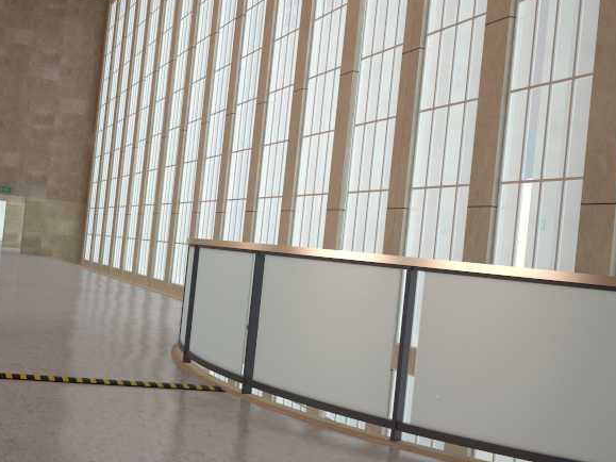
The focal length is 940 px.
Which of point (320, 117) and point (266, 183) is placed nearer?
point (320, 117)

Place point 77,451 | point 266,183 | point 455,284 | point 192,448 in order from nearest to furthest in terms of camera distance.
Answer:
point 77,451 → point 192,448 → point 455,284 → point 266,183

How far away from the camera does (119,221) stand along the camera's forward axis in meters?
50.6

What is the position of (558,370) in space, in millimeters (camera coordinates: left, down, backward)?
(-2110, 1189, -8261)

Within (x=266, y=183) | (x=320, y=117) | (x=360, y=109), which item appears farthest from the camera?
(x=266, y=183)

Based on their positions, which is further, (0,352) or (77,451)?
(0,352)

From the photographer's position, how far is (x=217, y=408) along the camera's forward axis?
9821 millimetres

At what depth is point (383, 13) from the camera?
2293 cm

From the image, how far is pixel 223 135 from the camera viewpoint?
33661mm

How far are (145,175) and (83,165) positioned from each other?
17.2m

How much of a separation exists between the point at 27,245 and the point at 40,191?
3641mm

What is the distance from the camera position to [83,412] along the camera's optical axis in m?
8.69

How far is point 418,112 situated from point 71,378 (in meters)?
12.2

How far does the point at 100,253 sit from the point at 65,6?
57.5ft

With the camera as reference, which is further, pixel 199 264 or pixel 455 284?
pixel 199 264

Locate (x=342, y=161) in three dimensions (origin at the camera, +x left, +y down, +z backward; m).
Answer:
(-0.84, -1.76, -23.90)

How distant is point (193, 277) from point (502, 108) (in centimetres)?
745

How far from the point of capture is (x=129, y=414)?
8865 millimetres

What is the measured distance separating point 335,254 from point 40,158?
5342 centimetres

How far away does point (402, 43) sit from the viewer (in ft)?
71.4

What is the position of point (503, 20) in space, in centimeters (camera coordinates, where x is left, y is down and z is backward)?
(-360, -389, -1785)

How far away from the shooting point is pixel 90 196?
198 feet

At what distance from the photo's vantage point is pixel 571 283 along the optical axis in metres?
8.24
